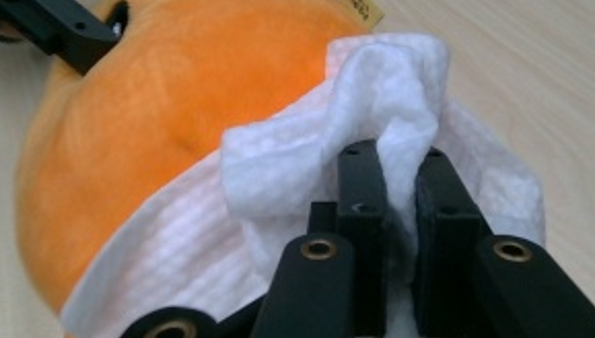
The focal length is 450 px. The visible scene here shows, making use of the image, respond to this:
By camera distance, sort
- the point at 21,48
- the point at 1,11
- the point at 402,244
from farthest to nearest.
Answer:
the point at 21,48 → the point at 1,11 → the point at 402,244

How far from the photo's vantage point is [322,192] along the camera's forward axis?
9.4 centimetres

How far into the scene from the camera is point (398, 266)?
0.085 m

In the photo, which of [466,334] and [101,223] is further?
[101,223]

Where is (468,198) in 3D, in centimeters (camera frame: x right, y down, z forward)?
(3.0, 0.5, 7.7)

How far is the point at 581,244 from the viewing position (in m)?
0.164

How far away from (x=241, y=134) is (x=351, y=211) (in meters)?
0.033

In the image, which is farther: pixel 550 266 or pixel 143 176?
pixel 143 176

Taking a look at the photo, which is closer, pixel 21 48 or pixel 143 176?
pixel 143 176

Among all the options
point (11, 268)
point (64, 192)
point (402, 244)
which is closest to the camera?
point (402, 244)

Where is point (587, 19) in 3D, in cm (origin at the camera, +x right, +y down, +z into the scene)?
(17.0, -8.7, 24.0)

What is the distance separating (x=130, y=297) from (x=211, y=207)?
2.3cm

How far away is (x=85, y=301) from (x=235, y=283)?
28mm

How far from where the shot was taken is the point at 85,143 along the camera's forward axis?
116mm

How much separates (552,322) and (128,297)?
0.251ft

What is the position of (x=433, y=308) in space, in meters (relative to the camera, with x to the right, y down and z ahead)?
(0.024, 0.024, 0.076)

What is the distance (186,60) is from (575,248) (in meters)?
0.155

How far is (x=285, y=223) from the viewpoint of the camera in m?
0.095

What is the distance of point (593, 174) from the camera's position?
18.1 centimetres

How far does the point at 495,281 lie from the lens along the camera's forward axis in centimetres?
6.0

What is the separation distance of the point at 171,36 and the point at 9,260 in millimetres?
130

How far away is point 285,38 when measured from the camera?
4.42 inches

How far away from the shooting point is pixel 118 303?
9.4cm
